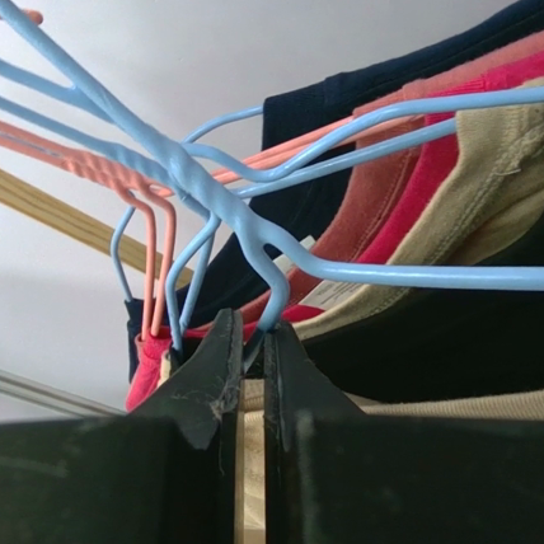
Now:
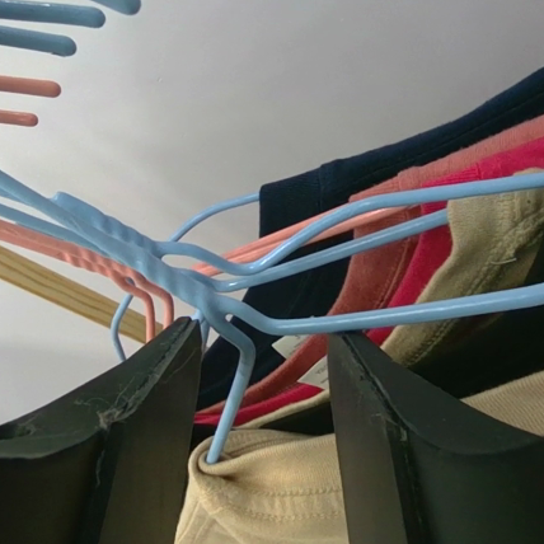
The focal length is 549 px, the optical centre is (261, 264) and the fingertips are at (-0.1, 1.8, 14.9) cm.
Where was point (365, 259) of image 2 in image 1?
[366, 173]
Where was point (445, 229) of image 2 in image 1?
[453, 138]
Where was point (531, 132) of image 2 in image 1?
[538, 44]
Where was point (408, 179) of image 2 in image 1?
[412, 92]
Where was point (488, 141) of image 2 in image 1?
[495, 54]
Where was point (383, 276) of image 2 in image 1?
[382, 192]
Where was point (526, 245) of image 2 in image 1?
[531, 156]
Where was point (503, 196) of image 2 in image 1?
[517, 104]
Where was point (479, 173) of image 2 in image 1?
[484, 84]
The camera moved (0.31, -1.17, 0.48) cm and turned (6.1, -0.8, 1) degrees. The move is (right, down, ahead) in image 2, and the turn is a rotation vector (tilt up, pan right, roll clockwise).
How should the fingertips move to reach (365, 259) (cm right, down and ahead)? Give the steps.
Same point in image 1: (366, 173)
Lens distortion: small
With the camera's turn undone = (366, 173) rotated by (-6.1, 0.8, -1) degrees = (372, 230)
Disparity in y = 230 - 259 = -29 px
Pixels from centre = 230 - 264 = -34 px
Depth = (focal length * move down - pixels from centre * move ahead) / disparity = (549 * (-1.17) - (-34) * 0.48) / (-29) = (-642.33 - (-16.32)) / (-29) = -626.01 / (-29) = 21.6 cm
Right of the camera = (x - centre x) * depth / focal length = (365 - 261) * 21.6 / 549 = 4.1 cm
Down from the camera = (y - centre y) * depth / focal length = (259 - 264) * 21.6 / 549 = -0.2 cm
From the fingertips = (right, down, depth) - fingertips = (4.1, -0.2, 21.6) - (-0.1, 1.8, 14.9) = (4.2, -2.0, 6.7) cm
Is that point where the fingertips would close? no
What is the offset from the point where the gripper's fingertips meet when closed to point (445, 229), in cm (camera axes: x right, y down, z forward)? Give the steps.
Same point in image 1: (453, 138)
Lens distortion: small
With the camera's turn undone = (453, 138) rotated by (-6.1, 0.8, -1) degrees = (456, 194)
Disparity in y = 194 - 229 = -35 px
Pixels from centre = 194 - 264 = -70 px
Depth = (focal length * move down - pixels from centre * move ahead) / disparity = (549 * (-1.17) - (-70) * 0.48) / (-35) = (-642.33 - (-33.6)) / (-35) = -608.73 / (-35) = 17.4 cm
Right of the camera = (x - centre x) * depth / focal length = (445 - 261) * 17.4 / 549 = 5.8 cm
Down from the camera = (y - centre y) * depth / focal length = (229 - 264) * 17.4 / 549 = -1.1 cm
From the fingertips = (right, down, depth) - fingertips = (5.8, -1.1, 17.4) - (-0.1, 1.8, 14.9) = (5.9, -2.9, 2.5) cm
Is that point where the fingertips would close? no
